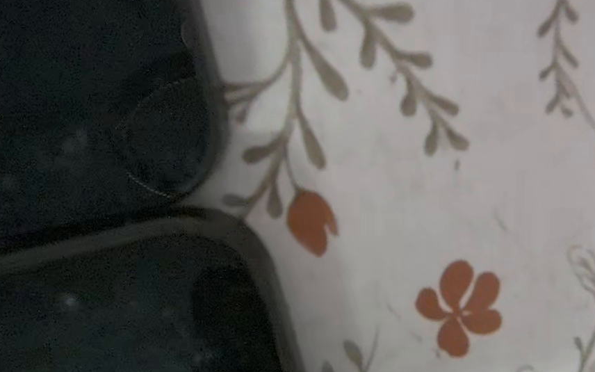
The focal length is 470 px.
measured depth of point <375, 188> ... 8 cm
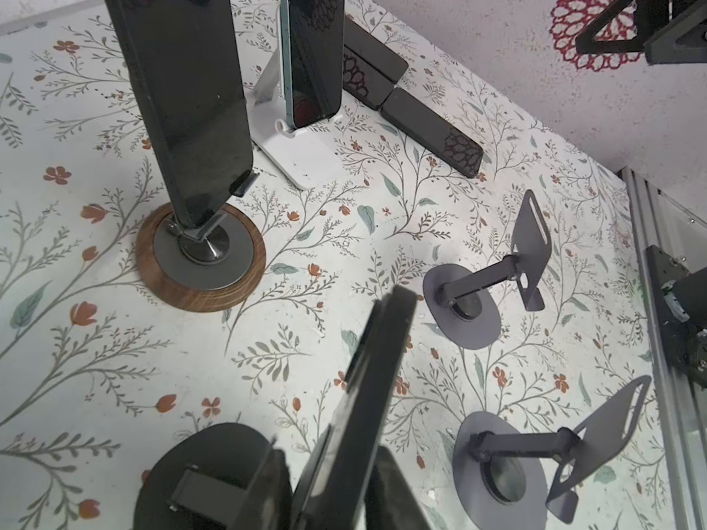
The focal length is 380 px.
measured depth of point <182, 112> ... 18 cm
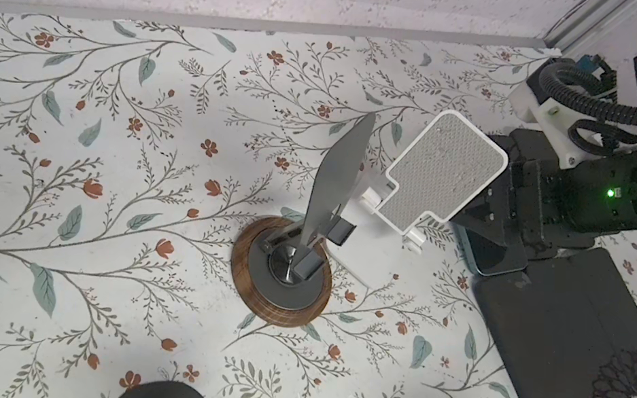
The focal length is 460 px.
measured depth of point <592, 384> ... 52 cm
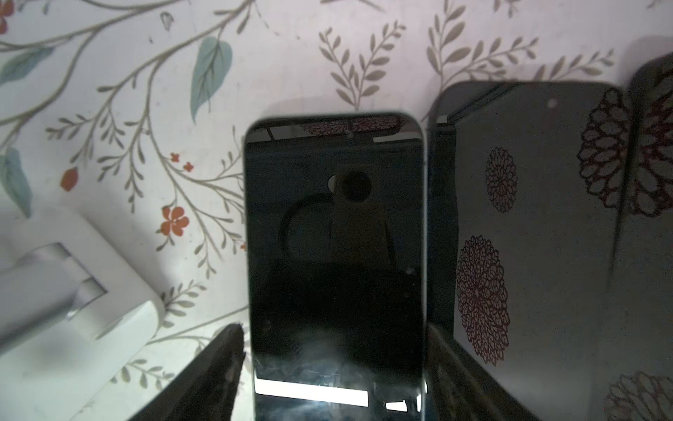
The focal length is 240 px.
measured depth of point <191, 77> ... 10 cm
